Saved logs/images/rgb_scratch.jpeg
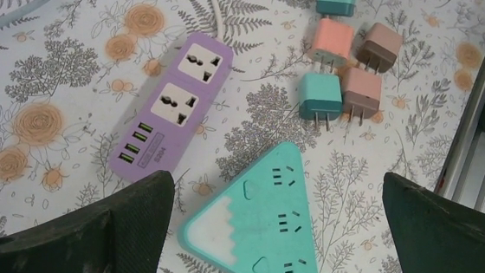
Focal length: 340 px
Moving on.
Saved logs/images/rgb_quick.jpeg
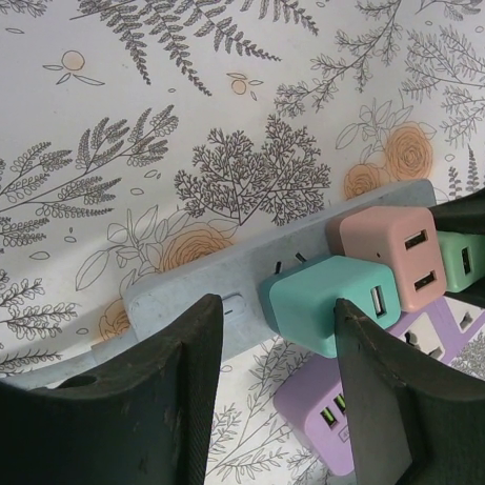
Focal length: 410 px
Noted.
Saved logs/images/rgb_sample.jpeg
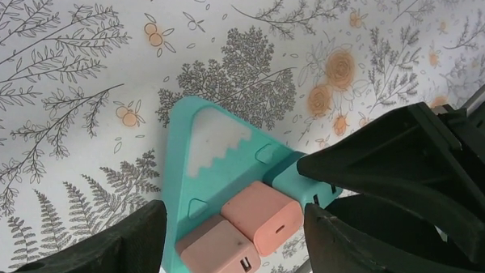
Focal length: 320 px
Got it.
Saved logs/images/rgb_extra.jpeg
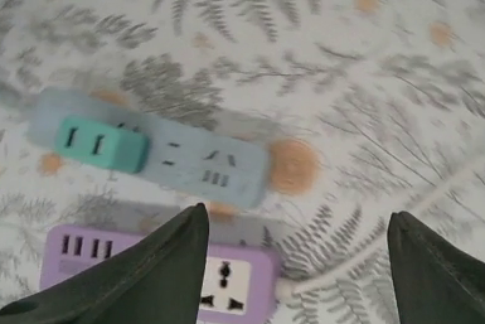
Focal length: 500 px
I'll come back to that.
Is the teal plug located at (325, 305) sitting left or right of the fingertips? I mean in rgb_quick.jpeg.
Right!

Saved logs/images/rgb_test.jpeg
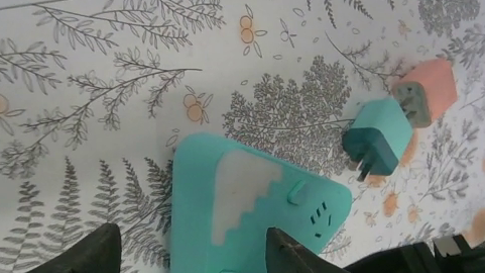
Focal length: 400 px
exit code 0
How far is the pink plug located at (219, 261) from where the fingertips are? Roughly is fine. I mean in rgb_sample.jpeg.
Estimated at 61 millimeters.

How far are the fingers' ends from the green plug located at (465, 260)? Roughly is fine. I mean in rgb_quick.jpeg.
approx 90 millimeters

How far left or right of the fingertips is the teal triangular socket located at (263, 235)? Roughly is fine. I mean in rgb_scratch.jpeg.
11 millimeters left, roughly.

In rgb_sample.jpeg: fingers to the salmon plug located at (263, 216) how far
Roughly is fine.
I estimate 67 millimeters.

